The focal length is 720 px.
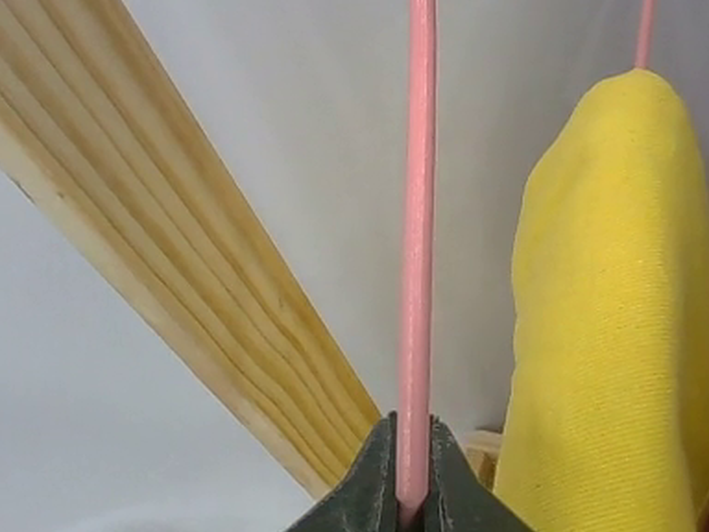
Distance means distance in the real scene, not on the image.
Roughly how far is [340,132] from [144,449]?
0.862 ft

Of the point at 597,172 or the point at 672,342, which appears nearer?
the point at 672,342

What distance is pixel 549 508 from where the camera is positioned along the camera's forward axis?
162 millimetres

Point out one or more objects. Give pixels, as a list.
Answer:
- pink wire hanger (420, 207)

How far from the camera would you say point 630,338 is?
17.6 centimetres

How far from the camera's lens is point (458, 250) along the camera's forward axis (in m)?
0.40

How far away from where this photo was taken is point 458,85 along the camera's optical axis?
33.1 centimetres

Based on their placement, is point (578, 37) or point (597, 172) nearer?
point (597, 172)

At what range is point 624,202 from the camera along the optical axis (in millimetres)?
198

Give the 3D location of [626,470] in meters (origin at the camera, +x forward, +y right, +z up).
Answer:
(0.159, 0.063, -0.047)

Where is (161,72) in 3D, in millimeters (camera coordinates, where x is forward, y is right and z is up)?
(201, -50, 50)

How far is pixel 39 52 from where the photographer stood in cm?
16.7

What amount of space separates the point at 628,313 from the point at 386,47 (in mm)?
179

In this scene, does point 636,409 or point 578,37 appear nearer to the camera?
point 636,409

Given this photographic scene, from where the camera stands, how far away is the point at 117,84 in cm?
18.4

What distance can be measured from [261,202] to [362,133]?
2.36 inches

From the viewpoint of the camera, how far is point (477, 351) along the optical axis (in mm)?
468

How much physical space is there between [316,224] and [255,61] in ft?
0.30
